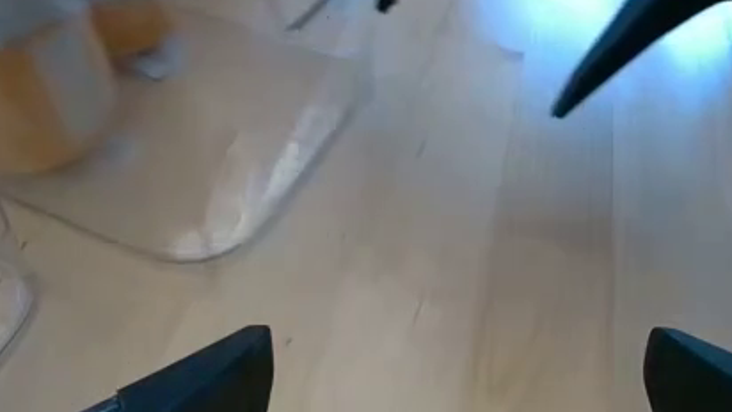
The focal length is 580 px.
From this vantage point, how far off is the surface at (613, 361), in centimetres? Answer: 17.9 centimetres
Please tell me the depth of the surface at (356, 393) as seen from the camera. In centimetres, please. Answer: 17.0 centimetres
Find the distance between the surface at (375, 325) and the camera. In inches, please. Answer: 7.3 inches
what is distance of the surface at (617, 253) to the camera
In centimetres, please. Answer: 21.1 centimetres
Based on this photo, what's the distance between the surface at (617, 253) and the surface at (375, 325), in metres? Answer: 0.097 metres
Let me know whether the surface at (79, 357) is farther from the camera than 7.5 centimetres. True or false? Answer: true
